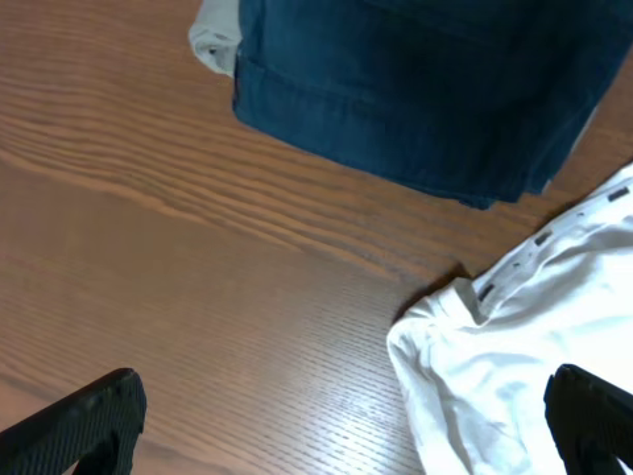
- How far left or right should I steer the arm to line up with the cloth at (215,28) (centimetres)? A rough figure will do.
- Left by 9 centimetres
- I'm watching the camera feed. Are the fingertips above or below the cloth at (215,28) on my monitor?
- Below
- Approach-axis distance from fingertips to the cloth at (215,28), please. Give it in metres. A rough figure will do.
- Approx. 0.26 metres
